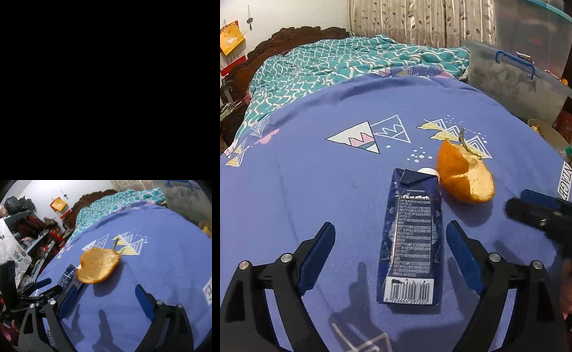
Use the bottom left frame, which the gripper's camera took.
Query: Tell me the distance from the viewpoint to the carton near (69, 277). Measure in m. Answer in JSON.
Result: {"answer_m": 0.173}
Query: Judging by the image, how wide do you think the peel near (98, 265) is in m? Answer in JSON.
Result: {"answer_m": 0.076}
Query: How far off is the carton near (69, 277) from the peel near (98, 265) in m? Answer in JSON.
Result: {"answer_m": 0.076}
